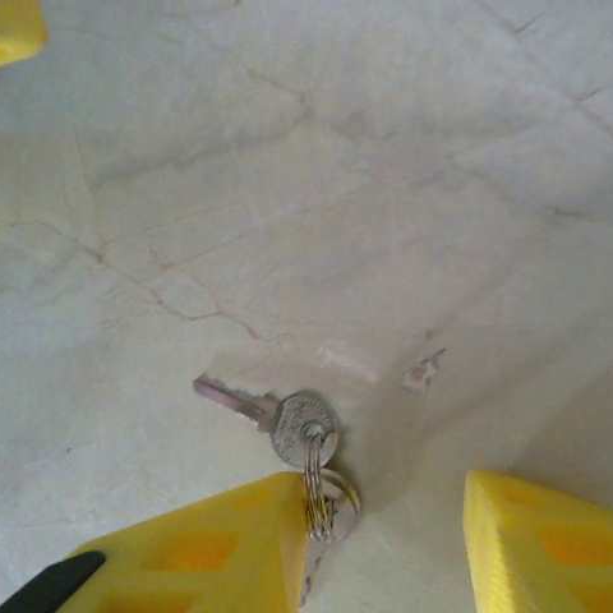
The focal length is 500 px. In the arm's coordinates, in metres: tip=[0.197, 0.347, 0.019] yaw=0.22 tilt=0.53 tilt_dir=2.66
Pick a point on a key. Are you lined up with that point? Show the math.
Key: pixel (280, 416)
Spot straight below the gripper: (400, 478)
Offset right in the image ~ -0.028 m
Offset up in the image ~ 0.009 m
Image right, in the arm's axes = (cos(yaw), sin(yaw)) = (cos(0.22), sin(0.22)) = (0.976, 0.218)
Image up, in the arm's axes = (-sin(yaw), cos(yaw)) = (-0.218, 0.976)
Move = offset right * image right + offset up * image up = -0.028 * (0.976, 0.218) + 0.009 * (-0.218, 0.976) = (-0.029, 0.003) m
Goal = tip + move = (0.197, 0.347) + (-0.029, 0.003) = (0.168, 0.350) m
Length of the move = sqrt((-0.029)**2 + 0.003**2) = 0.029 m
Lined up (within 0.02 m)? 0.029 >= 0.02, so no
